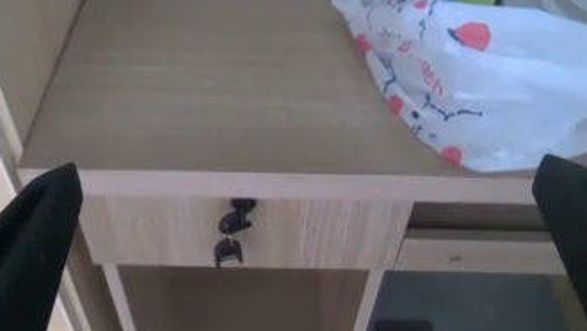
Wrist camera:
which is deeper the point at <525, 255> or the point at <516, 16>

The point at <525, 255>.

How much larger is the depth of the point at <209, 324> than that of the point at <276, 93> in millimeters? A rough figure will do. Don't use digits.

Four hundred sixty-three millimetres.

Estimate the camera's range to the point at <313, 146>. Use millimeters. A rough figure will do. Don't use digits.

Four hundred eighty-three millimetres.

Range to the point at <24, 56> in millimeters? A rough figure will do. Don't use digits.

Four hundred fifty-eight millimetres.

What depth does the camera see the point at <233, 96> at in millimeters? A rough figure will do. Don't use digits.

Five hundred twenty millimetres.

